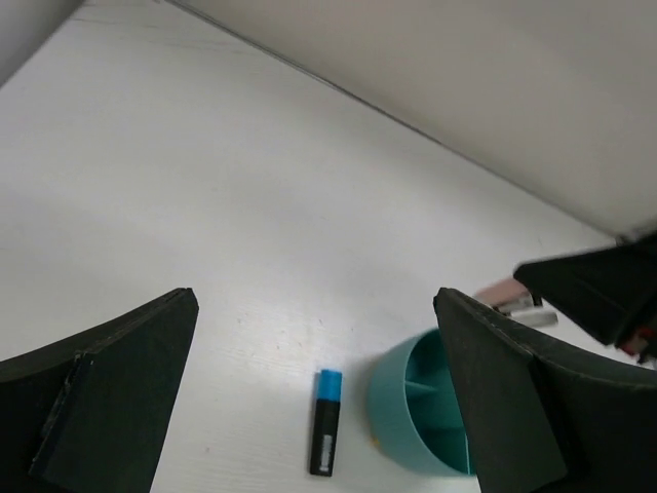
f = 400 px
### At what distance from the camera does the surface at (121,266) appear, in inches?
16 inches

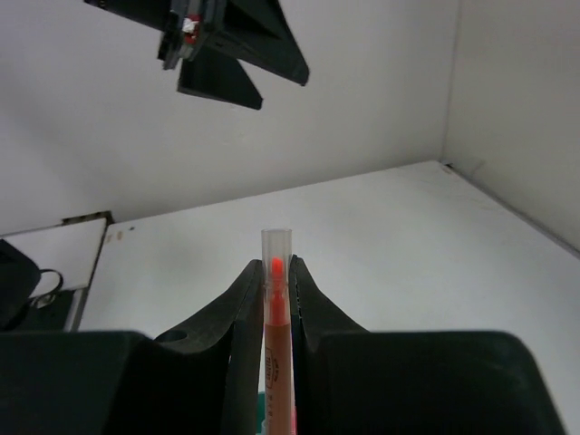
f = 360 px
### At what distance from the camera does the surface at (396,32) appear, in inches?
26 inches

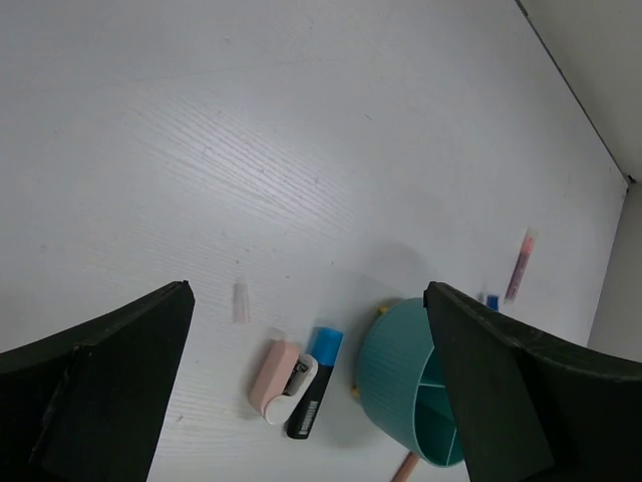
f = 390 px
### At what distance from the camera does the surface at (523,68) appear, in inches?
21 inches

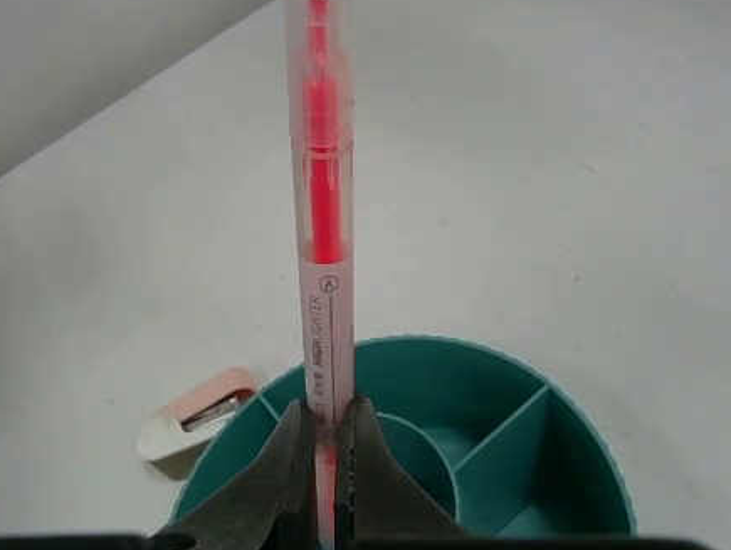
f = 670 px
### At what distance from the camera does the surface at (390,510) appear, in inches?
3 inches

